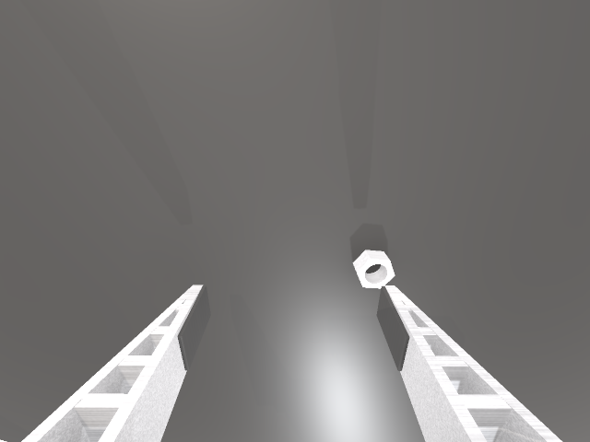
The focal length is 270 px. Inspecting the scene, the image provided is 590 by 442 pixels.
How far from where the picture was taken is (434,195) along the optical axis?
0.12 meters

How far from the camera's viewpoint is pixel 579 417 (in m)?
0.20

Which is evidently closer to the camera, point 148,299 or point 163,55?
point 163,55

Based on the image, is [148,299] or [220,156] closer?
[220,156]

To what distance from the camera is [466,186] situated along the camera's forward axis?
0.396 ft

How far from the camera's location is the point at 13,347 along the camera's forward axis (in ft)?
0.47

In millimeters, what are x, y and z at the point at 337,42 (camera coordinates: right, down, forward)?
(15, -64, 96)

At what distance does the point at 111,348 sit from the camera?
0.487ft

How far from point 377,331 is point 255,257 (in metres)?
0.08

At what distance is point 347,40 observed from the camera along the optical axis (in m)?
0.10

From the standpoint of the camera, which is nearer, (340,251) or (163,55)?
(163,55)

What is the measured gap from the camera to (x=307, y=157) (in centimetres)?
11.2

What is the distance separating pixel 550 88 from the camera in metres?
0.11

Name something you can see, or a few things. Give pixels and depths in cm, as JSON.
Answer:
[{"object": "nut", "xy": [375, 276], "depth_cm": 13.4}]

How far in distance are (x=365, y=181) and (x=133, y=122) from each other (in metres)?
0.10

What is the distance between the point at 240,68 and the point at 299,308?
11.4cm

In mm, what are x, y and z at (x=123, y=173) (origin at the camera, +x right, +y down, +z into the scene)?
(-70, -19, 111)

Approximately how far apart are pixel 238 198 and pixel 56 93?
75 mm
